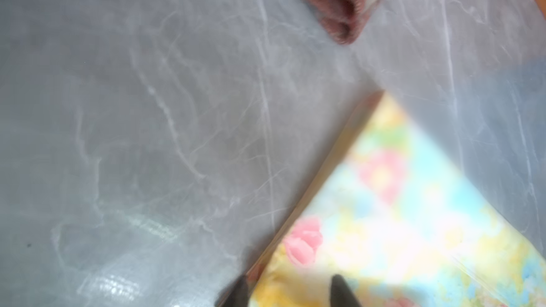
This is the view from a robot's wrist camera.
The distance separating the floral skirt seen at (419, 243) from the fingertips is 14 cm.
